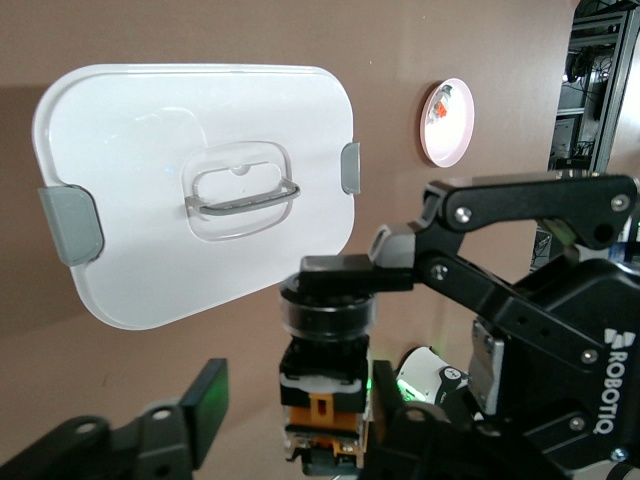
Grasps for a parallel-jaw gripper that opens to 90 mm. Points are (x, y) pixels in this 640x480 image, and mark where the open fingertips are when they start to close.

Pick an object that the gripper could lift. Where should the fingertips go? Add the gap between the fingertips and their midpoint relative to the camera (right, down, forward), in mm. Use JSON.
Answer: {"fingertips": [[241, 180], [252, 218]], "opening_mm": 42, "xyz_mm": [-77, -45, 395]}

